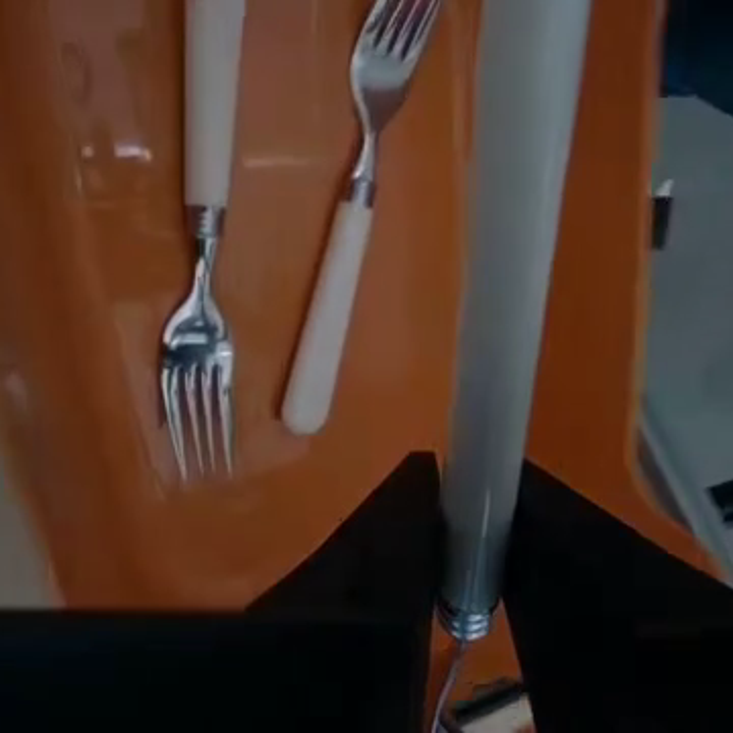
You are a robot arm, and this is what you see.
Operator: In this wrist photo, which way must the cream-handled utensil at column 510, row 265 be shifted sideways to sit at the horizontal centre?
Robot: left
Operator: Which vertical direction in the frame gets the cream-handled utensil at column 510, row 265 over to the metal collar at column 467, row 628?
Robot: down
